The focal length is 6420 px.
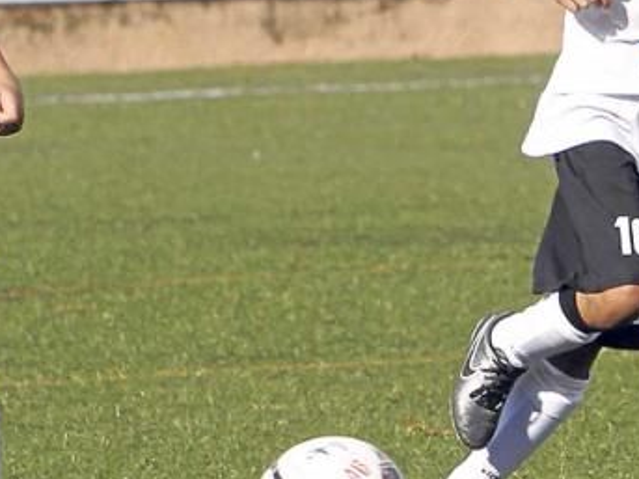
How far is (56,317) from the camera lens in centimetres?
2043

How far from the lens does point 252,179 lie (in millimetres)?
27773

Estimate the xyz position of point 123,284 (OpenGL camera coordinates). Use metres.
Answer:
(-0.67, -0.15, -21.88)

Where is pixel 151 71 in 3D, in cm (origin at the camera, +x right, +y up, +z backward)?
(-99, 99, -3807)

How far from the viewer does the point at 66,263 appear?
75.2 feet

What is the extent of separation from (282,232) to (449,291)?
3.21 meters

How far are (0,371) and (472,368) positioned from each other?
525 centimetres

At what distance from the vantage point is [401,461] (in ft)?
50.5

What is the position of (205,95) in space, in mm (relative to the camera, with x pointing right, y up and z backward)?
(-623, 787, -35216)

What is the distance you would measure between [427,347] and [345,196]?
7.46 m

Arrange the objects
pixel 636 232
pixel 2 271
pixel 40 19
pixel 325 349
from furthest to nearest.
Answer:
1. pixel 40 19
2. pixel 2 271
3. pixel 325 349
4. pixel 636 232

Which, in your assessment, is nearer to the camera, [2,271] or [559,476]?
[559,476]

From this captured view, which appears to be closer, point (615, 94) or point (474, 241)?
point (615, 94)

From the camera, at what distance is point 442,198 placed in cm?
2625

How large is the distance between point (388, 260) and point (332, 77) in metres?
14.3

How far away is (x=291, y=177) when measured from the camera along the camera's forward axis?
91.4 ft

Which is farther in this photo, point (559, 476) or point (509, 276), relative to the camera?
point (509, 276)

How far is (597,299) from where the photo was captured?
13.0 meters

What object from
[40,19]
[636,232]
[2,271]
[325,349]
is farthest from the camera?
[40,19]

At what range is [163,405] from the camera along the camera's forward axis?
56.1ft

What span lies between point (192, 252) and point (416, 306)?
2.85m

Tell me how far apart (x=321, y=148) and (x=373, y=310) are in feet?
31.7

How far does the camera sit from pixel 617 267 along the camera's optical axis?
12.9 metres
